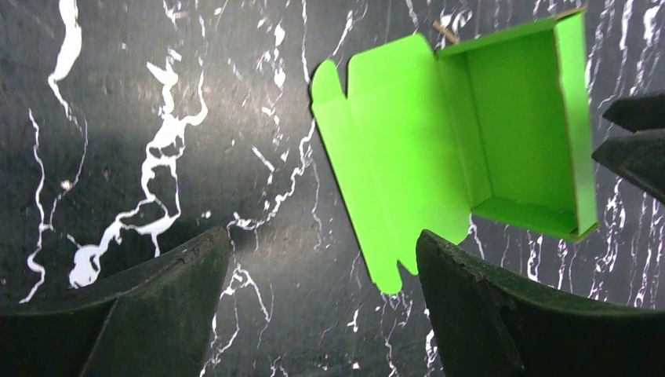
nearer to lens (the point at (492, 80) / the point at (200, 216)): The point at (200, 216).
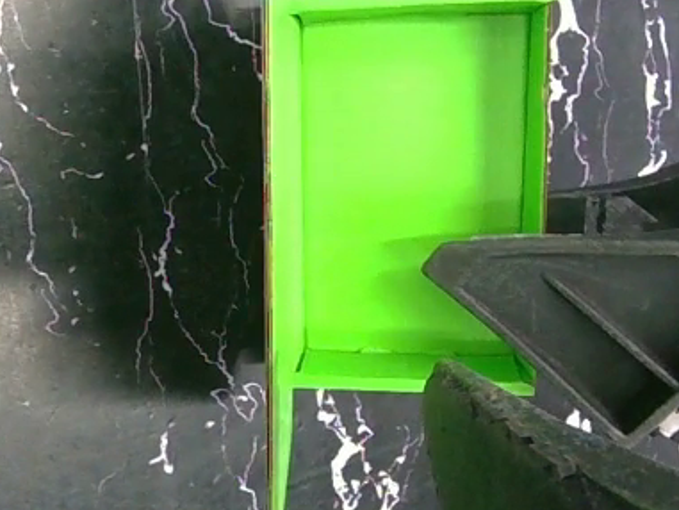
nearer to lens (the point at (109, 277) / the point at (642, 209)): The point at (109, 277).
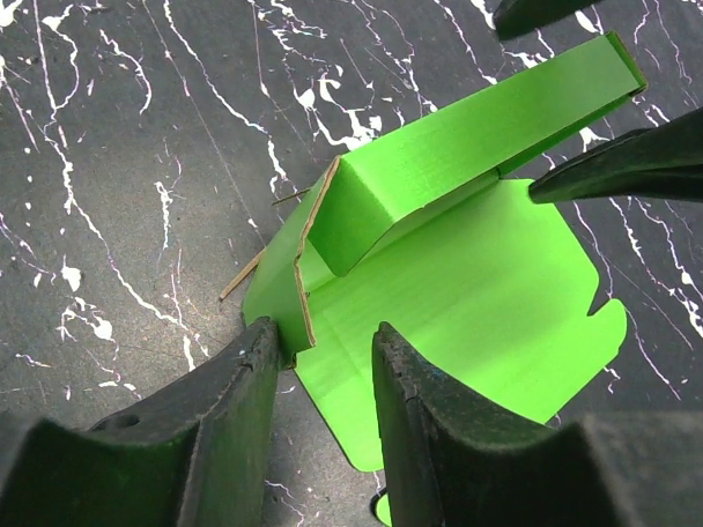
nearer to lens (the point at (670, 94) / the point at (309, 453)): The point at (309, 453).
